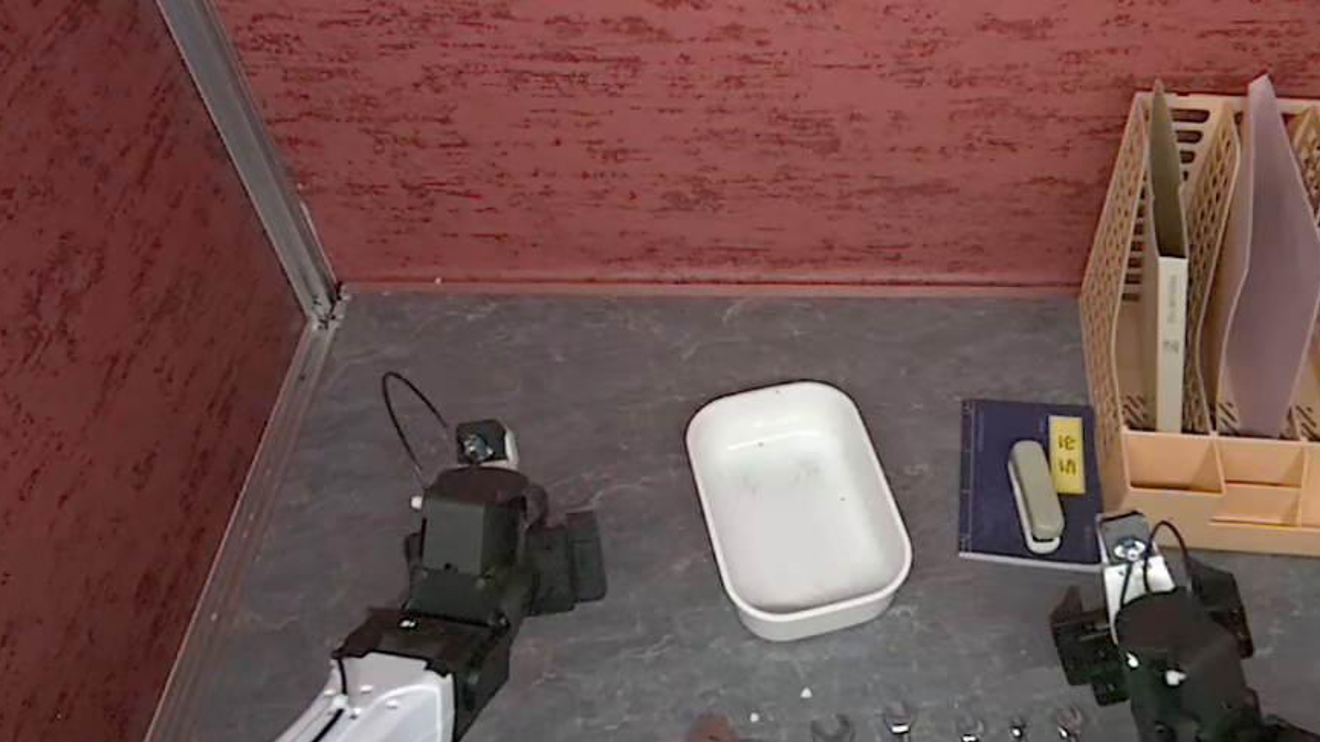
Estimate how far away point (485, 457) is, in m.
0.784
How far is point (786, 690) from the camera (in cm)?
94.0
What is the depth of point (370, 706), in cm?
56.7
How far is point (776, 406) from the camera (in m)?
1.056
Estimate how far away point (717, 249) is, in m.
1.228
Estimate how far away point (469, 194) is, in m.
1.172
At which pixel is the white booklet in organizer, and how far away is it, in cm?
(1175, 272), 85.6 cm
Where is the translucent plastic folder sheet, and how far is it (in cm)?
(1274, 307), 101.2 cm
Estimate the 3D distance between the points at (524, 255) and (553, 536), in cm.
52.0
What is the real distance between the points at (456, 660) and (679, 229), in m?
0.676
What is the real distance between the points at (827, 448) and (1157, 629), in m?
0.468
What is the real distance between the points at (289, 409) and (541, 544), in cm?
53.4
